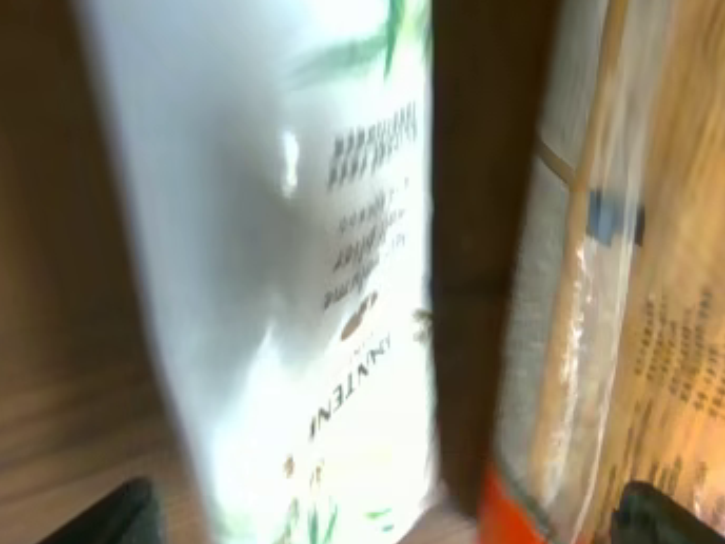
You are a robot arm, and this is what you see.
Query: What is the direct line distance between the spot at pixel x=49, y=287 and the spot at pixel x=519, y=163? Measure in mm.
Result: Around 103mm.
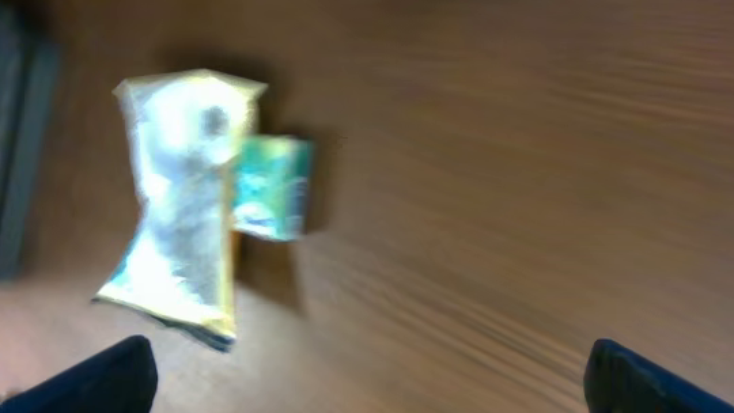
Query: What is the direct line distance between the spot at pixel x=241, y=42 and the spot at pixel x=329, y=196? Measure in mm.
Result: Around 162mm.
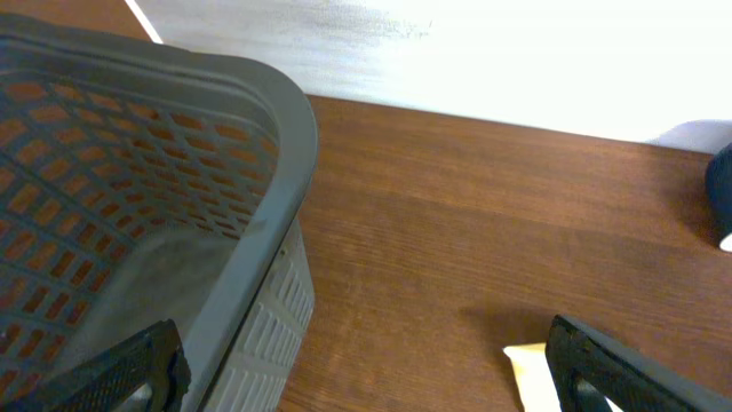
Query: What is the direct line distance between the spot at pixel x=200, y=153 and the spot at pixel x=625, y=131? Measure in mm.
Result: Around 521mm.
